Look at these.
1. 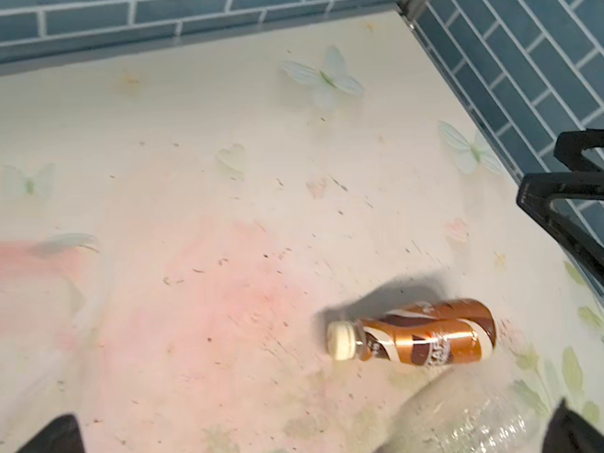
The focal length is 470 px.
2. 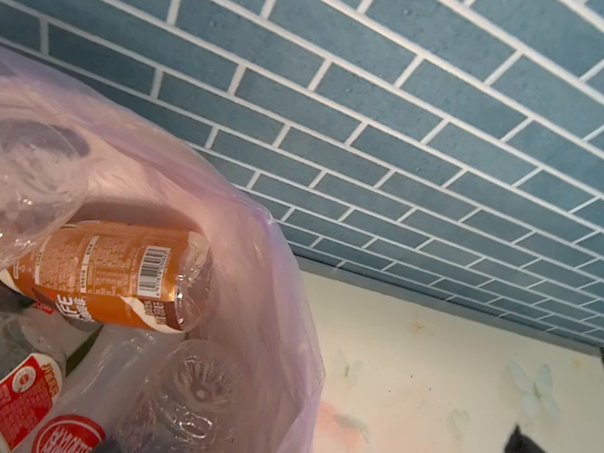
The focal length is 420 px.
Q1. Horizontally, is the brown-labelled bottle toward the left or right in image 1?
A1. Right.

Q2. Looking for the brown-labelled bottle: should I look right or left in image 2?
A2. Left.

